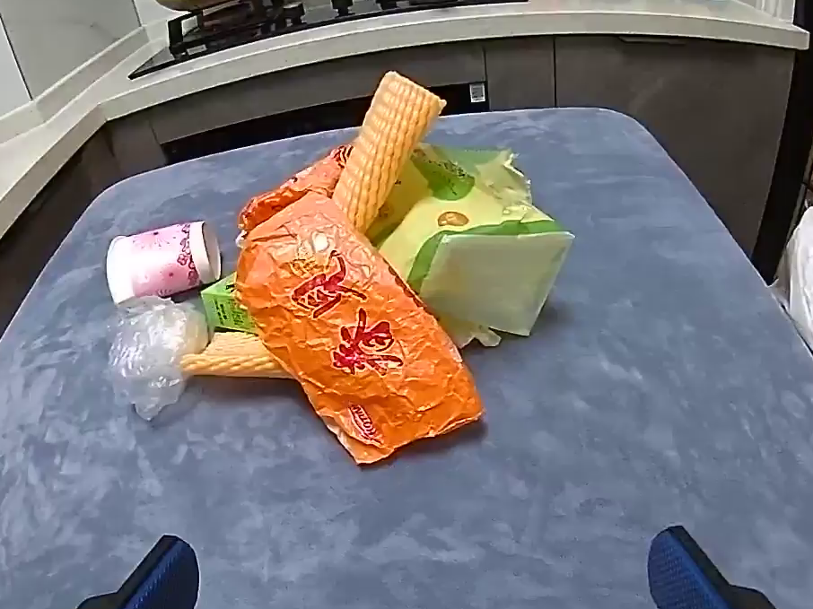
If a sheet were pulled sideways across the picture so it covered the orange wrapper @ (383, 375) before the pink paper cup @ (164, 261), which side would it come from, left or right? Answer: Right
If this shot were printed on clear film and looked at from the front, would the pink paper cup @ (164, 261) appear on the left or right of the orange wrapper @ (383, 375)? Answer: Left
